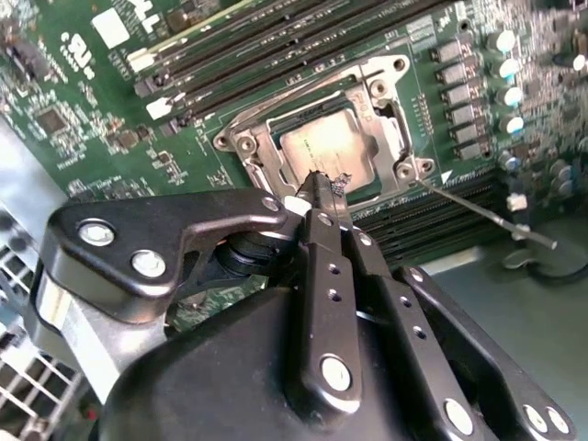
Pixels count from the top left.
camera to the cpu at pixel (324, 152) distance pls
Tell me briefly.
183 mm, roughly.
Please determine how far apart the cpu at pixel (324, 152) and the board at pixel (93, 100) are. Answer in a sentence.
I get 117 mm.
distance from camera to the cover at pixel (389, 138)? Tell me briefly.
173 mm, roughly.
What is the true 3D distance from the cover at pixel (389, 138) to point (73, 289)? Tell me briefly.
Best guess: 145 mm.
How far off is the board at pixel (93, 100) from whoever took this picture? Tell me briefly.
178 mm from the camera.
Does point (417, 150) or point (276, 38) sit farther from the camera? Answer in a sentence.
Point (417, 150) is further away.
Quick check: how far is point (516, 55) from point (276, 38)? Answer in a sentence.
I'd say 113 mm.
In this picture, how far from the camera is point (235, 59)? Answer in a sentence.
Its depth is about 166 mm.
